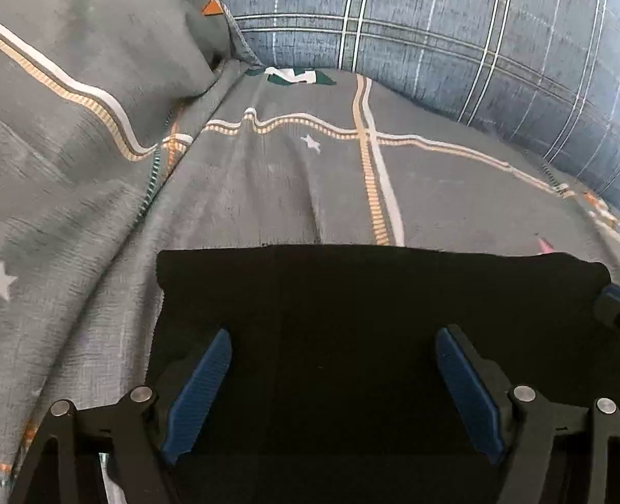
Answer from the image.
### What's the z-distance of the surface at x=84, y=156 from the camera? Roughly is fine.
about 13 cm

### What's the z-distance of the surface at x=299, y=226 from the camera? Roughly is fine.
about 17 cm

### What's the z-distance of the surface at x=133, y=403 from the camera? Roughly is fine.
about 7 cm

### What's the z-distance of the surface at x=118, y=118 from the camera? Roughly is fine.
about 15 cm

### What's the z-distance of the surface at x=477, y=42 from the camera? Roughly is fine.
about 25 cm

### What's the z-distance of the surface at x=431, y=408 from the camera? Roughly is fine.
about 11 cm

